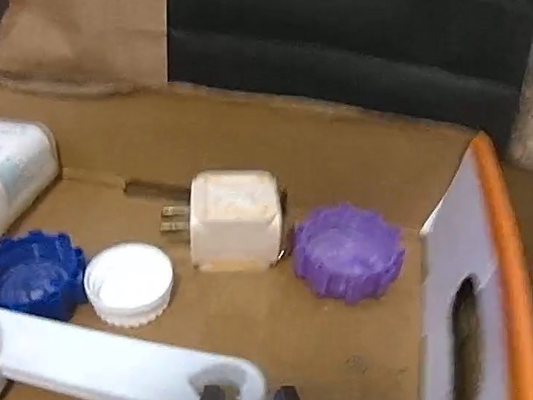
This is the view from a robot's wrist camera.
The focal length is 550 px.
(1) To place the blue cap near (31, 274) at the horizontal centre of the image, should we move it left or right?
Solution: Right.
(2) The gripper's maximum opening is 11 centimeters. Is the purple cap near (348, 260) too wide to go between the fingers?
Solution: Nope.
(3) For a robot that picked up the blue cap near (31, 274), which way would it carry it to reach the cardboard box near (514, 253), left or right in the frame?
Solution: Right.
(4) Is the gripper opening of 12 centimeters too narrow to fit around the cream plug adapter near (237, 217)?
Solution: Nope.
